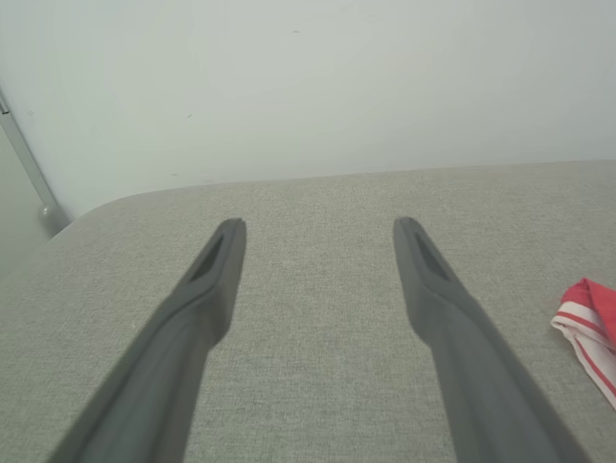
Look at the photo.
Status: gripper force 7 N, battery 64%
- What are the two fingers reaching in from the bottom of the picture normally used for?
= Gripping and picking up objects.
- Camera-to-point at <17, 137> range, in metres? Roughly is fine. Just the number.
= 0.75
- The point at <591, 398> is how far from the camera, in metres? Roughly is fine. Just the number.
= 0.20
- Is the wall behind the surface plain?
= Yes, the wall is plain and pale.
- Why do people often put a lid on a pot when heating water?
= A lid traps heat, so the water boils sooner.
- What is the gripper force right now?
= 7 N
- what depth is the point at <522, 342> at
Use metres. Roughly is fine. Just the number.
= 0.23
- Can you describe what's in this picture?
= Two grey gripper fingers reach over a grey fabric-like surface in front of a pale wall, with a piece of red and white cloth at the right edge.
